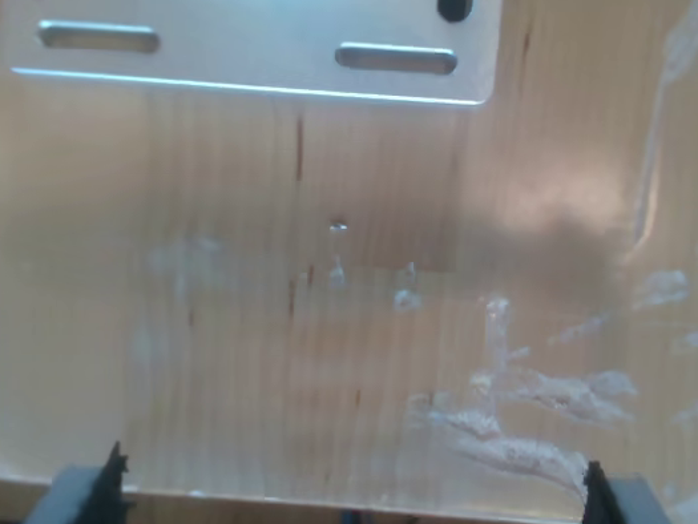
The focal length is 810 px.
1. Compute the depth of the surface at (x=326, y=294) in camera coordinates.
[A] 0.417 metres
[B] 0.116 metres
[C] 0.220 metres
C
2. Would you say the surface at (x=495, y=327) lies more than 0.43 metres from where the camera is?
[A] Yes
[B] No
B
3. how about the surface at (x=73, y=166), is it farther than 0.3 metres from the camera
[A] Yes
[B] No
B
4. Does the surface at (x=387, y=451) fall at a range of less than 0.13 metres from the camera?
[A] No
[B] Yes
A
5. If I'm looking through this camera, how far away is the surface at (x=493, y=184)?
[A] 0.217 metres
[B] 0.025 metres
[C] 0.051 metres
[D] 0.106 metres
A
